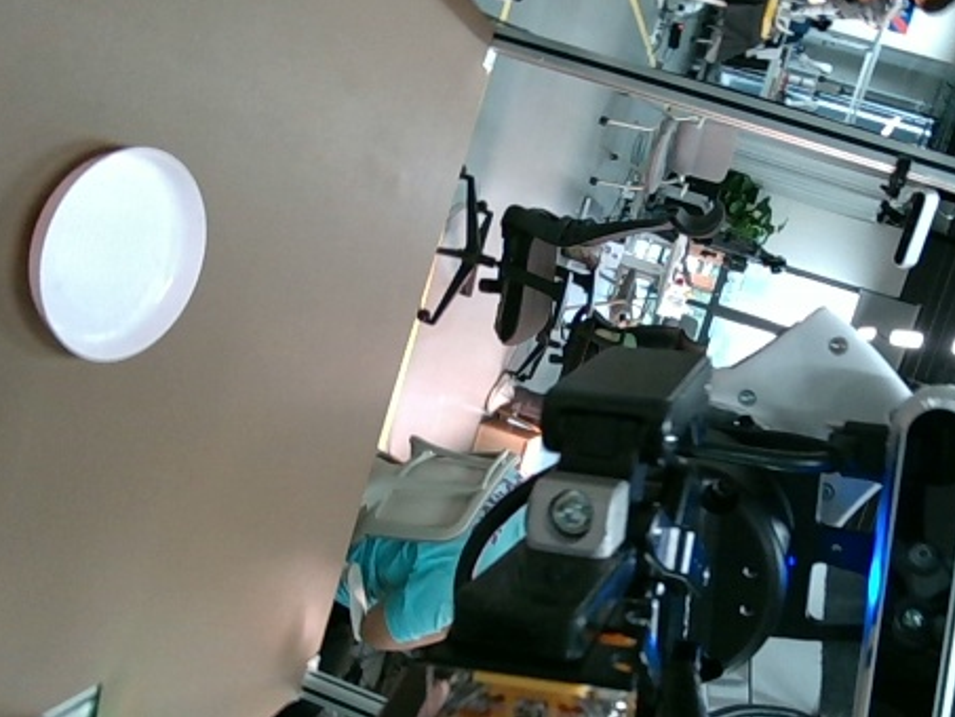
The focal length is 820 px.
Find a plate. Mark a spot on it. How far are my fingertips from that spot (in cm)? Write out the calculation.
Where the fingertips would meet: pixel (549, 706), depth ≈ 16.4 cm
Plate: pixel (119, 239), depth ≈ 69.8 cm
Forward = object depth − fingertip depth = 69.8 − 16.4 = 53.4 cm
Right of the fingertips ≈ -40.5 cm
Down from the fingertips ≈ -19.8 cm
Distance = √(forward² + right² + down²) = √(53.4² + (-40.5)² + (-19.8)²) = 69.9 cm
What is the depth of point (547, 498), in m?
0.18
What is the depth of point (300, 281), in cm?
103.1
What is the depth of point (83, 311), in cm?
68.4
